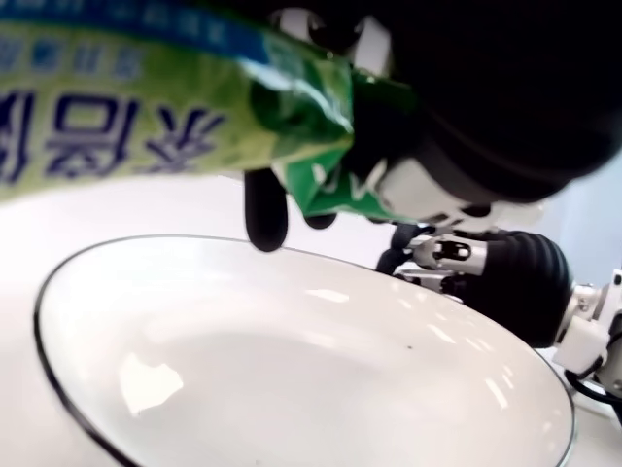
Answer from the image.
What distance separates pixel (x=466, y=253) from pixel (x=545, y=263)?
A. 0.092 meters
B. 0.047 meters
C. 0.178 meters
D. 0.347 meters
B
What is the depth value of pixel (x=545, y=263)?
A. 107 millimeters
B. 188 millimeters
B
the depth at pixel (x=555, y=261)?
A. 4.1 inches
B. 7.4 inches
B
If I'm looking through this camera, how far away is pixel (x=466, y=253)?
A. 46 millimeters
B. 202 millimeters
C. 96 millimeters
B
